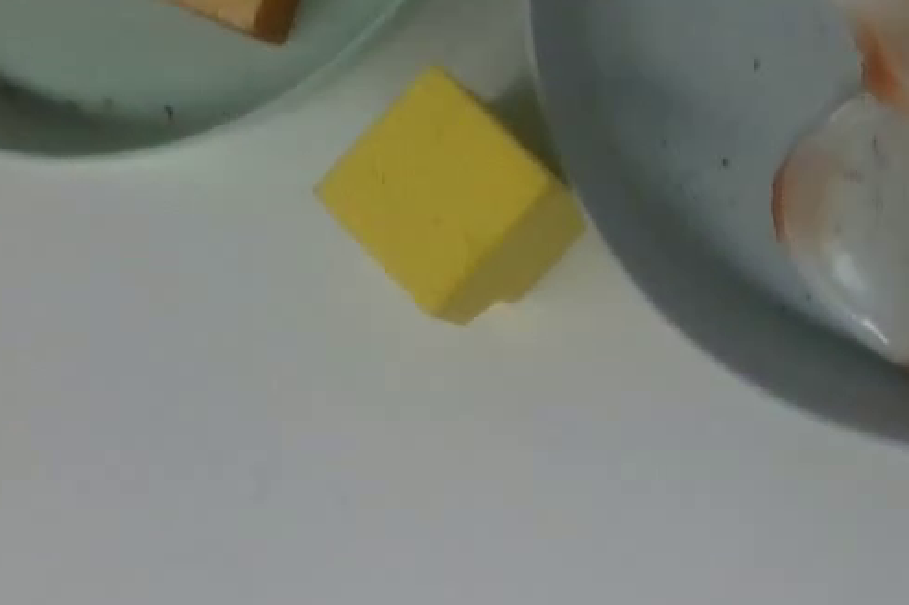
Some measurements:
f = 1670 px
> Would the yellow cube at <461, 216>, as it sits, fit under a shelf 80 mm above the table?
yes
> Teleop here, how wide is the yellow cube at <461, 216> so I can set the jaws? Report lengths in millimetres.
45 mm
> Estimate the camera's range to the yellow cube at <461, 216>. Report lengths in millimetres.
317 mm
